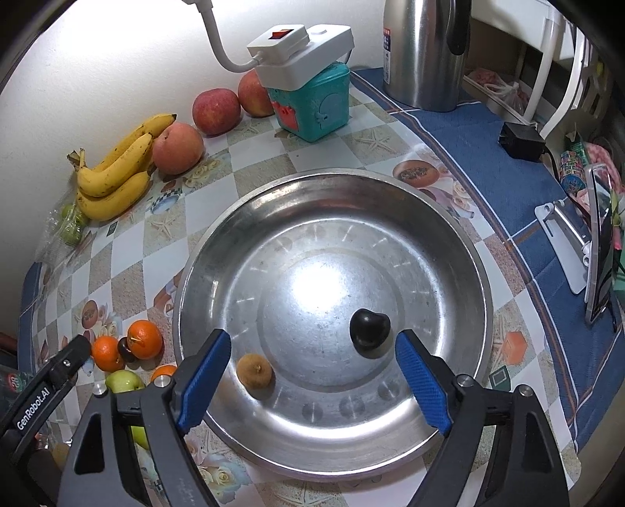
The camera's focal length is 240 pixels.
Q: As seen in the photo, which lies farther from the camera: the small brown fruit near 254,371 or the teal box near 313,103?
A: teal box
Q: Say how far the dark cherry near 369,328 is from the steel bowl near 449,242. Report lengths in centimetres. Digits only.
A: 9.2
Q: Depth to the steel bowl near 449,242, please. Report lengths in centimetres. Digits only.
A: 16.3
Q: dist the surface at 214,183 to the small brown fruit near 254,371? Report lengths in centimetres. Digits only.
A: 21.7
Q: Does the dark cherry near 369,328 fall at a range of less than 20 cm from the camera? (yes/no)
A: yes
